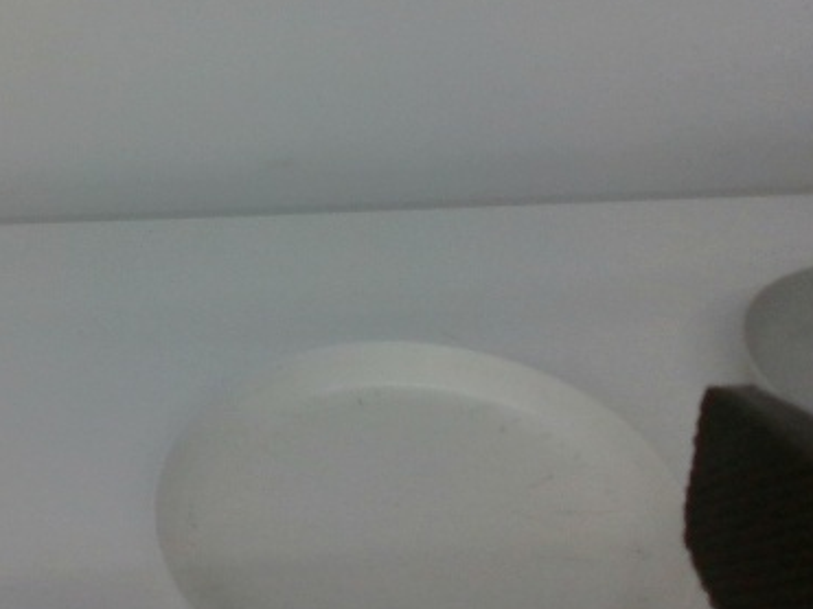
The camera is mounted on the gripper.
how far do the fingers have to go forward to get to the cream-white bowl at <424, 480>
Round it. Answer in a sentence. The remaining forward travel before the fingers are even with the cream-white bowl at <424, 480> is 0.22m.
